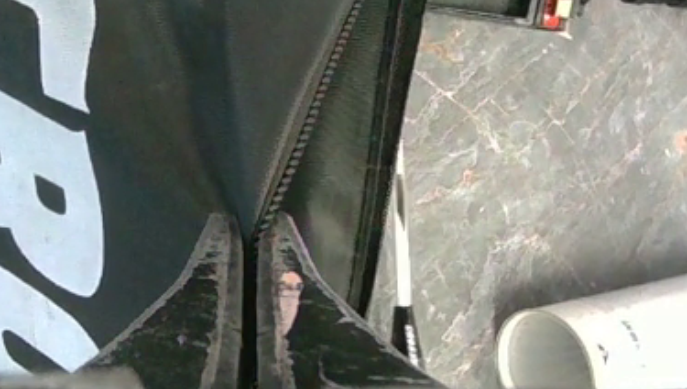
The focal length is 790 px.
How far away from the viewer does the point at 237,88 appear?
11.9 cm

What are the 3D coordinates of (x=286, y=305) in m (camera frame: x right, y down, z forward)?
(-0.007, 0.013, 0.098)

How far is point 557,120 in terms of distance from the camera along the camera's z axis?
0.511 m

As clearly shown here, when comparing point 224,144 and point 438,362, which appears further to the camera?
point 438,362

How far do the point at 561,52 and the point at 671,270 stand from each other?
18.0cm

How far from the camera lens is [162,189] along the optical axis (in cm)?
14.1

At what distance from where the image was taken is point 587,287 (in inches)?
20.68

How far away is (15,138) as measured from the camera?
0.533 feet

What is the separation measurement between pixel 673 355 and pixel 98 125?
1.332ft

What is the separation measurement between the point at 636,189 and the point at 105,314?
0.467 m

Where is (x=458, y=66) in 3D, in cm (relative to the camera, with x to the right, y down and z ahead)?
(6.5, -7.4, 46.0)

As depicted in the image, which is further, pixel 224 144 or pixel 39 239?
pixel 39 239

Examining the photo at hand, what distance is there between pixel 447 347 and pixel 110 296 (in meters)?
0.316

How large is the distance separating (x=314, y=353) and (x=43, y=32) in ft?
0.316

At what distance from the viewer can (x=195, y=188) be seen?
0.443 feet

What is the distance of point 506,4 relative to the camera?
39.3 centimetres

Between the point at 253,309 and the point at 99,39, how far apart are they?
63 millimetres

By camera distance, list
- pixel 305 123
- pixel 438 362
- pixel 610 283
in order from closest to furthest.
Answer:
pixel 305 123
pixel 438 362
pixel 610 283

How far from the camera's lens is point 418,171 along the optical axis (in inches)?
17.33

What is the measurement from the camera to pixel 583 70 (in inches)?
20.78

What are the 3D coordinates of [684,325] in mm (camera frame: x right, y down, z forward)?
(194, 74, 483)

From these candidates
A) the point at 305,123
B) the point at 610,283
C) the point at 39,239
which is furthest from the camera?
the point at 610,283
